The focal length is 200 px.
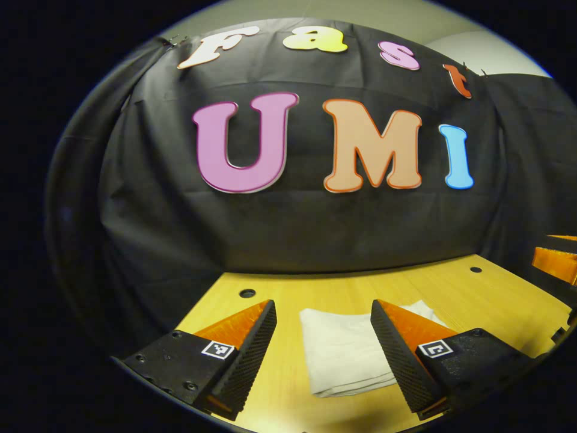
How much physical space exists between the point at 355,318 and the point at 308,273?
27.6cm

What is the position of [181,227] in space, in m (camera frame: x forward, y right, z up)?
(0.551, -0.346, -0.037)

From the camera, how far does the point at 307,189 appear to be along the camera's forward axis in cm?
49.9

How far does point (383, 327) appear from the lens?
91mm

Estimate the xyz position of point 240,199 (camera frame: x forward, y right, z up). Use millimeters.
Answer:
(518, -135, 53)

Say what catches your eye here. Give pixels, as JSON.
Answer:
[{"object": "light yellow wooden table", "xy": [482, 300]}]

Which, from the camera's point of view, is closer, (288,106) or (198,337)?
(198,337)

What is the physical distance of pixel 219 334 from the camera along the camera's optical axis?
0.087m

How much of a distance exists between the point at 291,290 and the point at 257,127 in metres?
0.546

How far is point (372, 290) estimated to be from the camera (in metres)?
0.505

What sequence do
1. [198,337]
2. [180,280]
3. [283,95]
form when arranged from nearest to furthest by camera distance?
[198,337], [283,95], [180,280]

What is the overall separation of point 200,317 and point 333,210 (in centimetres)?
51.8

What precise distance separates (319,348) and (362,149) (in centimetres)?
55.7

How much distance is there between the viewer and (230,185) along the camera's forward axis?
497mm

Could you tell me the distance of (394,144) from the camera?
448mm

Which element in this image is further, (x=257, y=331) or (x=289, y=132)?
(x=289, y=132)

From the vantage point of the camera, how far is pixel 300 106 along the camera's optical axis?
1.419ft

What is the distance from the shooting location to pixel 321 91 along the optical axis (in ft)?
1.370
